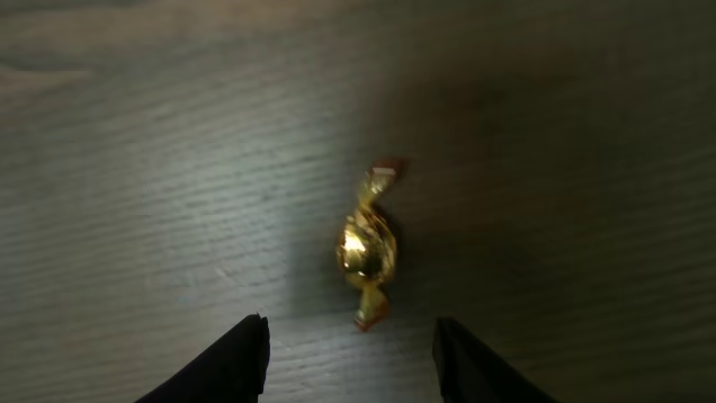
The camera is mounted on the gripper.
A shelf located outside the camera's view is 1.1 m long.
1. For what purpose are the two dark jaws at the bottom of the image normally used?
Grasping and holding objects.
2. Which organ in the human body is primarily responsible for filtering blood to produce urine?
The kidney.
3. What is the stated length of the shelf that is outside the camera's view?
The shelf is stated to be 1.1 m long.
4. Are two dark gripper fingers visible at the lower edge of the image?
Yes, both are visible.
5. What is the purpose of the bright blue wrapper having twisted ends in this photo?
The wrapper is gold, not blue.
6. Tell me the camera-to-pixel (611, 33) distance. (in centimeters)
12.9 centimetres
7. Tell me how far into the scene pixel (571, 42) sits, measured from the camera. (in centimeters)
13.0 centimetres
